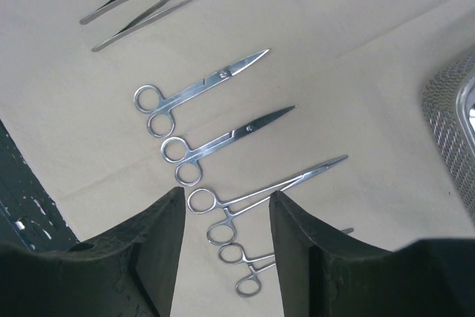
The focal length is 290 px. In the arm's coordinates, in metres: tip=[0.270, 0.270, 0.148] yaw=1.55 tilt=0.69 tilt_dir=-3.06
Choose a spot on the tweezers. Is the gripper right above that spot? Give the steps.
Tweezers: at (148, 16)
Spot straight below the gripper: (239, 155)
Gap right in the picture ≈ -0.082 m
Gap up in the picture ≈ 0.127 m
Picture right, in the arm's axes = (cos(yaw), sin(yaw)) = (cos(1.55), sin(1.55)) = (0.021, 1.000)
Picture up, in the arm's axes = (-sin(yaw), cos(yaw)) = (-1.000, 0.021)
Move = gap right · picture right + gap up · picture up = -0.082 · (0.021, 1.000) + 0.127 · (-1.000, 0.021) = (-0.129, -0.079) m
Target = tip + move = (0.270, 0.270) + (-0.129, -0.079) = (0.141, 0.191) m
Distance to move = √((-0.129)² + (-0.079)²) = 0.151 m
Lined up (within 0.02 m)? 0.151 ≥ 0.02, so no
